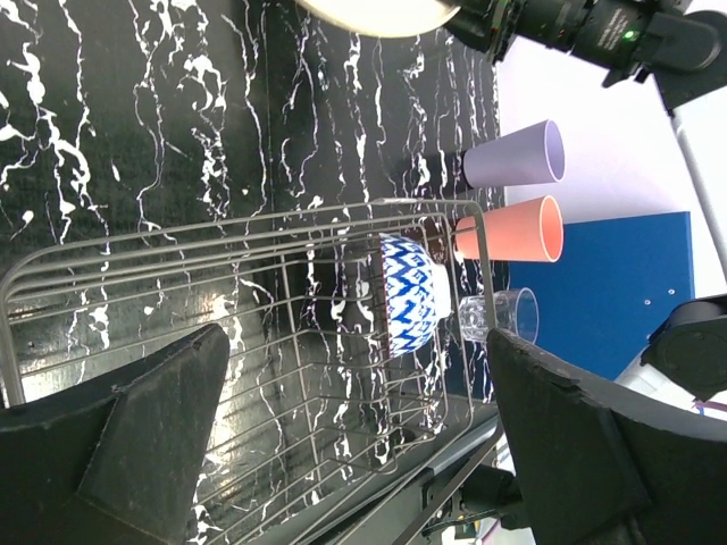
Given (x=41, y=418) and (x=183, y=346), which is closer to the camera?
(x=41, y=418)

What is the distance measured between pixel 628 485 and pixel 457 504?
57.3 cm

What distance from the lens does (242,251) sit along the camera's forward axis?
36.7 centimetres

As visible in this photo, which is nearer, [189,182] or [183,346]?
[183,346]

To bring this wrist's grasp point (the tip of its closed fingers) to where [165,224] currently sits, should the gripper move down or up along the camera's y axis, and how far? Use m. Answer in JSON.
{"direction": "up", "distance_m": 0.057}

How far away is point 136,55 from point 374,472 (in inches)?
17.06

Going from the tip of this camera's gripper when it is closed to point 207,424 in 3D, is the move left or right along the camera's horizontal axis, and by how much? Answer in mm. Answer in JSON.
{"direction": "left", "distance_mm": 43}

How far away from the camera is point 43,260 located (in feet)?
0.86

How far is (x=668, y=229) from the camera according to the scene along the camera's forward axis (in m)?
0.65

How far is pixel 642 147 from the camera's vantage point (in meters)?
0.73

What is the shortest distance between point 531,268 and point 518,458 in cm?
68.9

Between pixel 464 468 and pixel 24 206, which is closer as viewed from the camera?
pixel 24 206

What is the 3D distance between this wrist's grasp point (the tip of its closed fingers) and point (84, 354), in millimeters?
217

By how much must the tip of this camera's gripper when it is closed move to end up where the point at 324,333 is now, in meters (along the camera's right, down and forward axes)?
(-0.036, 0.034, 0.266)

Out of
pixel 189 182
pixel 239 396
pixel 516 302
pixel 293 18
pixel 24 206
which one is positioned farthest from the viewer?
pixel 516 302

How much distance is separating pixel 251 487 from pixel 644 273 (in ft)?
2.05

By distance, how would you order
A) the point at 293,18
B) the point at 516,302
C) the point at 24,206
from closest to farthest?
the point at 24,206 → the point at 293,18 → the point at 516,302

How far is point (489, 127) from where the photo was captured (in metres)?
0.75

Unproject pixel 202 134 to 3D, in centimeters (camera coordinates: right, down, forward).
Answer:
(-12.7, -11.1, 34.5)

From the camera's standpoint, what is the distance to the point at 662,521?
66 mm

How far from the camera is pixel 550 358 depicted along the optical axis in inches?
4.37

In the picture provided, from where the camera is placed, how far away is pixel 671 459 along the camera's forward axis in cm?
6.2

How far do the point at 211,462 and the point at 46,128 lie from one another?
0.25m

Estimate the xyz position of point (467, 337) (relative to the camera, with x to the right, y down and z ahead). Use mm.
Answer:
(149, 89, 644)

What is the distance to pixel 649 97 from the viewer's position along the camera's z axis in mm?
720

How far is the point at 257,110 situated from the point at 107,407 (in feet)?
1.16

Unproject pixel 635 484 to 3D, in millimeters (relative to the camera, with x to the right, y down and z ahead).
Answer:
(43, 33, 70)
